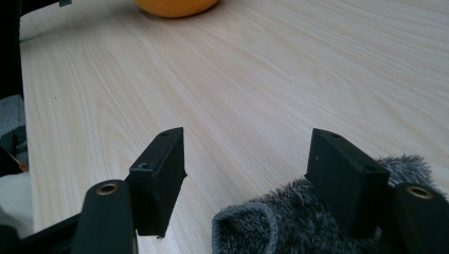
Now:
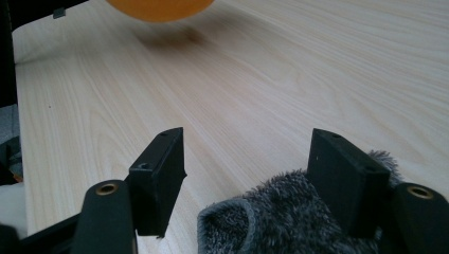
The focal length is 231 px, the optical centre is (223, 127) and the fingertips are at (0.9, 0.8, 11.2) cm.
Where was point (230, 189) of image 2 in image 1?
[245, 191]
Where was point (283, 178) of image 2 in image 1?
[305, 182]
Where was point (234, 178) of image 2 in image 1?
[249, 178]
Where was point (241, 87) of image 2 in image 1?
[256, 81]
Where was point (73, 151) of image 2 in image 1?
[80, 145]
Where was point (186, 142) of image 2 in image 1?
[196, 139]
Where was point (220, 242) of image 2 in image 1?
[236, 248]
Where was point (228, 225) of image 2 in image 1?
[245, 231]
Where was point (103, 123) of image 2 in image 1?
[110, 116]
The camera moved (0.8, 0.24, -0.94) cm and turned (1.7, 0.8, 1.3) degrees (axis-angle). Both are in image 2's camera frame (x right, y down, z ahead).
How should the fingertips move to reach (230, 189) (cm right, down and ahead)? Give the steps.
Match in image 1: (245, 191)
Lens distortion: small
Corrected for the turn = (245, 191) rotated by (-1.7, -0.8, -1.3) degrees = (243, 198)
Disparity in x = 243 - 230 = 13 px
Pixels from centre = 243 - 223 = 20 px
Depth = (focal length · move right - pixels from centre · move ahead) / disparity = (231 · 0.8 - 20 · (-0.94)) / 13 = (184.8 - (-18.8)) / 13 = 203.6 / 13 = 15.7 cm
Right of the camera = (x - centre x) · depth / focal length = (230 - 223) · 15.7 / 231 = 0.5 cm
Down from the camera = (y - centre y) · depth / focal length = (189 - 127) · 15.7 / 231 = 4.2 cm
From the fingertips = (right, down, depth) - fingertips = (0.5, 4.2, 15.7) - (0.9, 0.8, 11.2) = (-0.4, 3.4, 4.5) cm
If I closed now, would that point be between the fingertips? no
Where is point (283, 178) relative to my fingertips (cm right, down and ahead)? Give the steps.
Match in image 1: (305, 182)
Lens distortion: small
Corrected for the turn = (305, 182) rotated by (-1.7, -0.8, -1.3) degrees = (303, 187)
Disparity in x = 303 - 283 = 20 px
Pixels from centre = 303 - 223 = 80 px
Depth = (focal length · move right - pixels from centre · move ahead) / disparity = (231 · 0.8 - 80 · (-0.94)) / 20 = (184.8 - (-75.2)) / 20 = 260 / 20 = 13.0 cm
Right of the camera = (x - centre x) · depth / focal length = (283 - 223) · 13.0 / 231 = 3.4 cm
Down from the camera = (y - centre y) · depth / focal length = (178 - 127) · 13.0 / 231 = 2.9 cm
From the fingertips = (right, down, depth) - fingertips = (3.4, 2.9, 13.0) - (0.9, 0.8, 11.2) = (2.5, 2.1, 1.8) cm
If I closed now, would that point be between the fingertips? no
